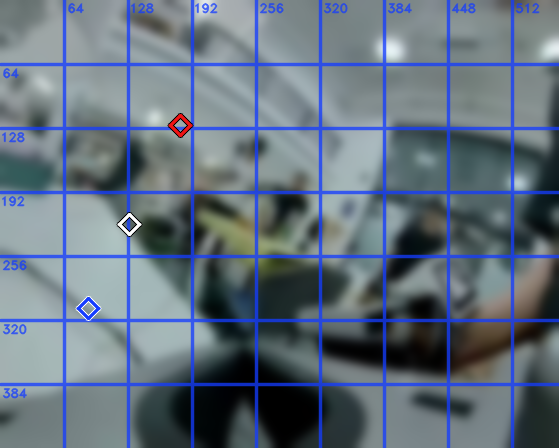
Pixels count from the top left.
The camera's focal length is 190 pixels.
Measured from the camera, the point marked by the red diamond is 3.930 meters away.
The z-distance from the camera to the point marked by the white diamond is 0.883 meters.
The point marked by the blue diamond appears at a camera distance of 0.091 meters.
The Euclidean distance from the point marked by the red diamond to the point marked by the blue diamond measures 5.020 meters.
